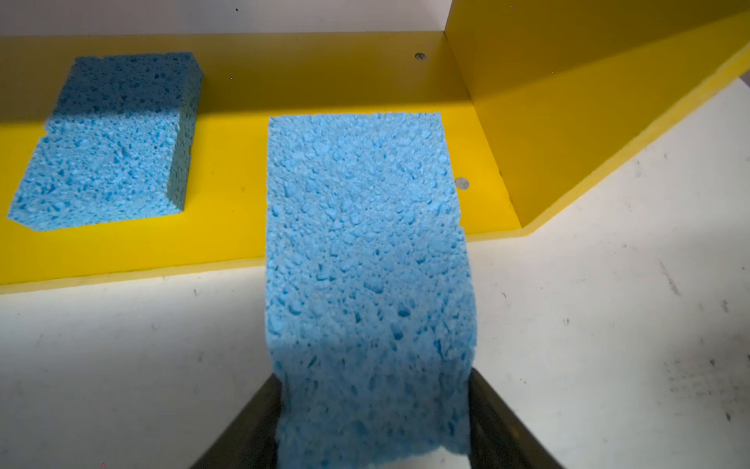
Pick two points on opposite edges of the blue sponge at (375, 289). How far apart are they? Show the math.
Real size ≈ 7.2 cm
Opposite edges: (265, 292), (472, 288)
Size in pixels = √((472 − 265)² + (292 − 288)²) = 207 px
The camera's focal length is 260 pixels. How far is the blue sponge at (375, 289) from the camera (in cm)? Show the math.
Distance from the camera = focal length × real size ÷ size in pixels = 260 × 7.2 ÷ 207 = 9.0 cm
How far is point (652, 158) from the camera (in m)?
0.218
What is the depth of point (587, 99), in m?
0.119
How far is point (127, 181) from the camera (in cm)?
14.6
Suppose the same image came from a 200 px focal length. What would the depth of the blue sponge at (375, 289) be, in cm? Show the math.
Distance from the camera = focal length × real size ÷ size in pixels = 200 × 7.2 ÷ 207 = 7.0 cm
